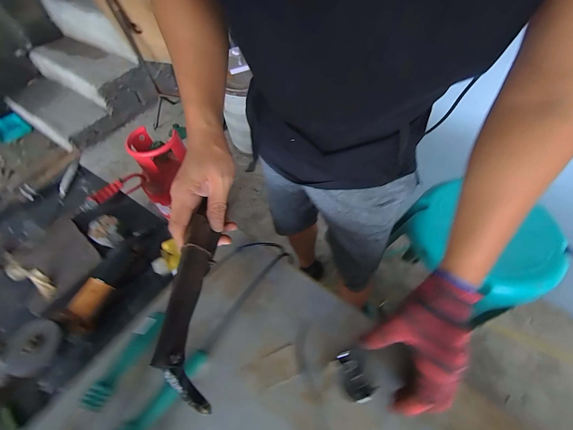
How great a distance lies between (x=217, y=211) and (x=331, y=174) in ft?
0.823

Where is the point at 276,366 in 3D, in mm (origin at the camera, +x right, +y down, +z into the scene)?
(-14, 220, 360)

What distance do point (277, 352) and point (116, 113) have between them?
2.253m

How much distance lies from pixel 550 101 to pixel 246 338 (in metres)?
0.456

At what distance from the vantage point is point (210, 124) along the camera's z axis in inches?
12.54

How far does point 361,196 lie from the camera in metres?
0.508

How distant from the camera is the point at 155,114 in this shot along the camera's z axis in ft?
6.464

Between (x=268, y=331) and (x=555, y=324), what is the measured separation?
4.173 ft

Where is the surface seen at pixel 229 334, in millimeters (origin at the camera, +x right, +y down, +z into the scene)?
(-87, 182, 380)

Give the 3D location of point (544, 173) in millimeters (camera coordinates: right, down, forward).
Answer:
(269, -44, 259)

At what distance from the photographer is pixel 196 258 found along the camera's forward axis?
0.847ft

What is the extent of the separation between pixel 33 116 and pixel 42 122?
8.5 centimetres

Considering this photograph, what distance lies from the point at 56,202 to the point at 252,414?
92.0 cm

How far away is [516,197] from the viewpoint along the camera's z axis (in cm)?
27.1

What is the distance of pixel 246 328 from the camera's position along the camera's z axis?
0.384m

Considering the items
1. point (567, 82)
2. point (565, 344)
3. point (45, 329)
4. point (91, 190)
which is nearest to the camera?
point (567, 82)

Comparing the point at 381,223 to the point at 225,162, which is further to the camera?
the point at 381,223

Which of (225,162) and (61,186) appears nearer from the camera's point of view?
(225,162)

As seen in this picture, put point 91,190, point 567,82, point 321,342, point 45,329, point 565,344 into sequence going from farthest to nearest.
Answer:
1. point 565,344
2. point 91,190
3. point 45,329
4. point 321,342
5. point 567,82

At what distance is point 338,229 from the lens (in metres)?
0.578

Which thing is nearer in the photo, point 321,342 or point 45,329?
point 321,342

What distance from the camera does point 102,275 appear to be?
58.7 cm

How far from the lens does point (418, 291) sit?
30.8 centimetres
